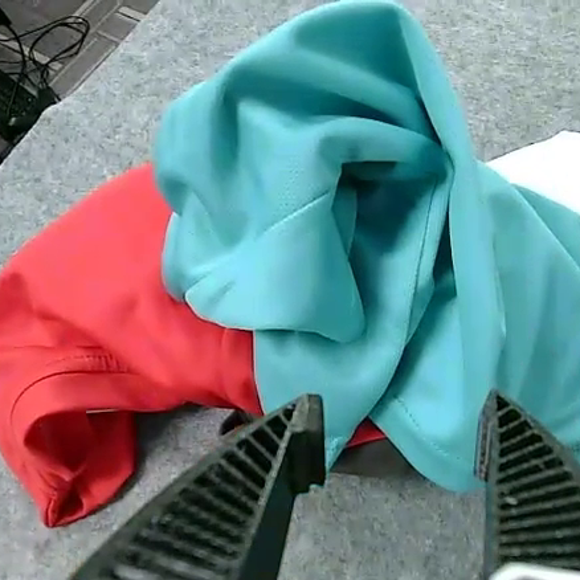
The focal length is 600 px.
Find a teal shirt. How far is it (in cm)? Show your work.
Position in the image: (404, 284)
Endpoints: (260, 396), (514, 186)
Apparent span = √((514 - 260)² + (396 - 186)²) = 330 px
Physical span ≈ 11.8 cm
Distance from the camera = focal length · physical span / apparent span = 600 · 11.8 / 330 = 21.5 cm
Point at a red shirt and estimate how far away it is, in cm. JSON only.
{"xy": [80, 343], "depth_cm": 27.6}
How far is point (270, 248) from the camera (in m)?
0.185
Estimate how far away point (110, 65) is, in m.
0.426
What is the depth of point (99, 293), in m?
0.265
